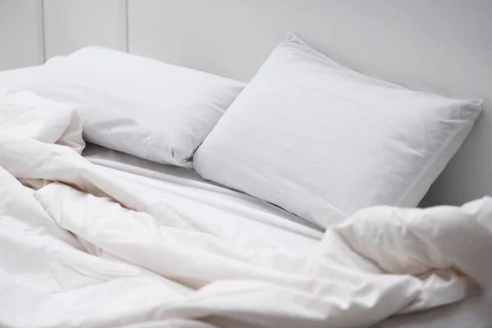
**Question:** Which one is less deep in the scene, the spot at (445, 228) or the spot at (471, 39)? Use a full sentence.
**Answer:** Between the spot at (445, 228) and the spot at (471, 39), the one closer to the camera is the spot at (445, 228).

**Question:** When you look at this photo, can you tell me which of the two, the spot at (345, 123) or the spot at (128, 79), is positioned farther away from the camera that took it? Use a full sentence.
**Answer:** Of the spot at (345, 123) and the spot at (128, 79), the one sitting further away is the spot at (128, 79).

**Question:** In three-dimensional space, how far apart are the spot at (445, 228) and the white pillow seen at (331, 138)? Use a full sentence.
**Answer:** Measured in 3D, the distance from the spot at (445, 228) to the white pillow seen at (331, 138) is 0.55 m.

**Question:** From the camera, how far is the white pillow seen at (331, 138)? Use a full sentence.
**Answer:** From the viewpoint of this photo, the white pillow seen at (331, 138) is 2.51 m away.

